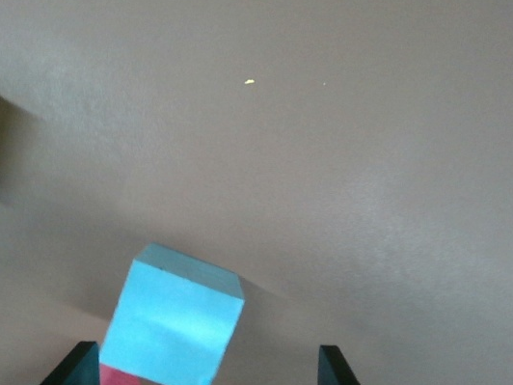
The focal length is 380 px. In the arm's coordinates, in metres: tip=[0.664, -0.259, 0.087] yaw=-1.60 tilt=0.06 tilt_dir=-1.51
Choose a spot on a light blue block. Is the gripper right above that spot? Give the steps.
Light blue block: pixel (175, 319)
Going straight down, the gripper lands at: (209, 335)
Offset right in the image ≈ -0.017 m
Offset up in the image ≈ 0.009 m
Image right, in the arm's axes = (cos(yaw), sin(yaw)) = (cos(-1.60), sin(-1.60)) = (-0.029, -1.000)
Image up, in the arm's axes = (-sin(yaw), cos(yaw)) = (1.000, -0.029)
Move = offset right × image right + offset up × image up = -0.017 × (-0.029, -1.000) + 0.009 × (1.000, -0.029) = (0.009, 0.017) m
Target = tip + move = (0.664, -0.259) + (0.009, 0.017) = (0.673, -0.242) m
Length of the move = √(0.009² + 0.017²) = 0.019 m
Lined up (within 0.02 m)? 0.019 < 0.02, so yes
